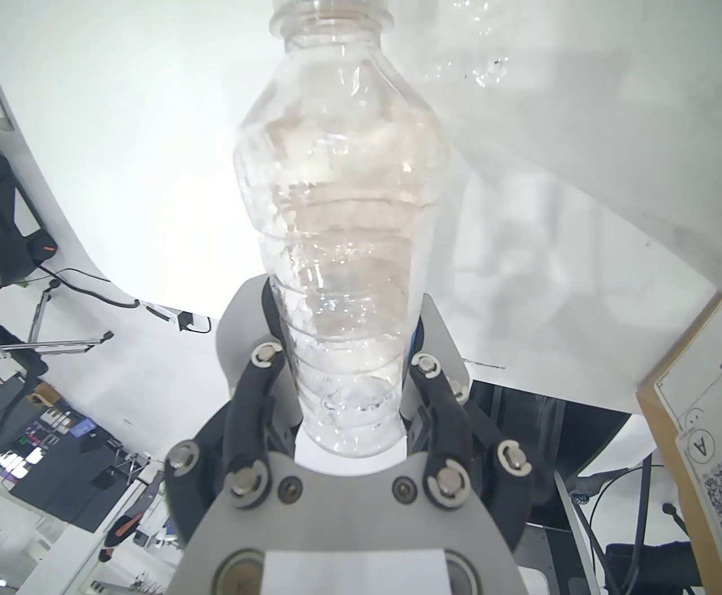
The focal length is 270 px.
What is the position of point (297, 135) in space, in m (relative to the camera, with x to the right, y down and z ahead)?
(-0.014, -0.044, 0.070)

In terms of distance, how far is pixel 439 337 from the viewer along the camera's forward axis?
107 mm

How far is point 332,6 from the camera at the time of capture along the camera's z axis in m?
0.069

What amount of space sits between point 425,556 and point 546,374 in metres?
0.144

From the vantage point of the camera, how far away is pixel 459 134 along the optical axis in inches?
3.84

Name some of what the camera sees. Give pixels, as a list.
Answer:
- clear bottle (338, 224)

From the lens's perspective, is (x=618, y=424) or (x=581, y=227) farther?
(x=618, y=424)

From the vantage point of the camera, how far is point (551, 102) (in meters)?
0.083

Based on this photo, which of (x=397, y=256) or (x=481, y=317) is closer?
(x=397, y=256)

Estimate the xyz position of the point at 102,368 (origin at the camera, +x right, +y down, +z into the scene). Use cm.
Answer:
(-229.8, 62.5, 236.2)

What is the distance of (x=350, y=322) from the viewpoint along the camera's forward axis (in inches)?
3.77

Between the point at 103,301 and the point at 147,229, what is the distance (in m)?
2.053

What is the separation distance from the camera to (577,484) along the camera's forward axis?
0.649 meters

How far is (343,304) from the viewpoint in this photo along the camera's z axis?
0.303 ft

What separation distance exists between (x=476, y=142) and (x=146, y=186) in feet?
0.620

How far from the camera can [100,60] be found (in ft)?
0.401

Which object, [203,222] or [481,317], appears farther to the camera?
[203,222]

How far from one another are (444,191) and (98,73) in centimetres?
19.0
